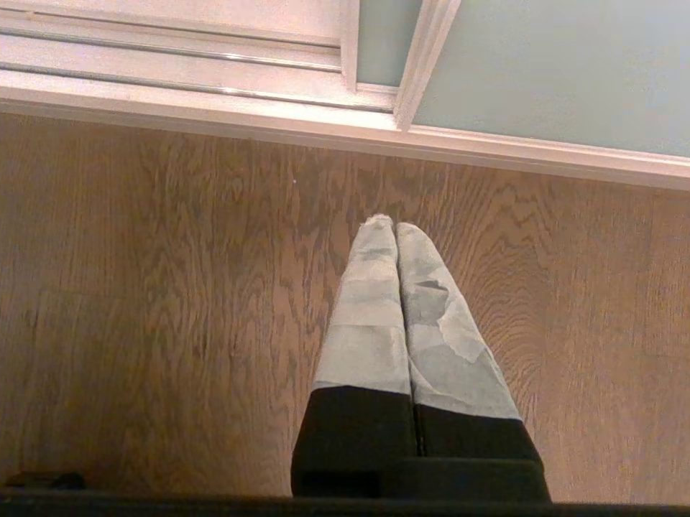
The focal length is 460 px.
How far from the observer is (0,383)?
0.57 m

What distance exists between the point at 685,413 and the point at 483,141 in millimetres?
443

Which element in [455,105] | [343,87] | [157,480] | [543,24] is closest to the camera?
[543,24]

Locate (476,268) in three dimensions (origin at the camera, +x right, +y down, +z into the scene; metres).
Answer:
(0.167, 0.013, 0.585)

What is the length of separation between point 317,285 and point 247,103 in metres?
0.23

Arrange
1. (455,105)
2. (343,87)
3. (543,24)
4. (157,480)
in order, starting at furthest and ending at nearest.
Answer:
(157,480) > (343,87) > (455,105) > (543,24)

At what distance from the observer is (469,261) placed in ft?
1.92

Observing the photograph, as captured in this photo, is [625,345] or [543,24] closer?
[543,24]

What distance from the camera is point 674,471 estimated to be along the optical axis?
22.98 inches

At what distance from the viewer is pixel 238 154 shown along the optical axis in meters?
0.58

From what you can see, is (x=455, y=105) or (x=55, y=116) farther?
(x=55, y=116)

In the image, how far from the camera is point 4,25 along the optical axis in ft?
1.70

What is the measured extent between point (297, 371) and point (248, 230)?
7.35 inches

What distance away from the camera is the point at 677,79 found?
35.0cm

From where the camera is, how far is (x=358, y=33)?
1.299 feet

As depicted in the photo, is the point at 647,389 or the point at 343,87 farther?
the point at 647,389

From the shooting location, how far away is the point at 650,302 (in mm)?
591

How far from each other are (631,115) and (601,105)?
0.04 meters

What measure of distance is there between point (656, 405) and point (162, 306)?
2.107 ft

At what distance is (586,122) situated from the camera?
0.44 metres

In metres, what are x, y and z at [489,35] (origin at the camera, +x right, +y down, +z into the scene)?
(0.100, -0.156, 0.320)

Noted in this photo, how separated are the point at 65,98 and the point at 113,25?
0.10m

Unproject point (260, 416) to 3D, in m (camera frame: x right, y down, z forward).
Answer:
(-0.105, 0.196, 0.570)
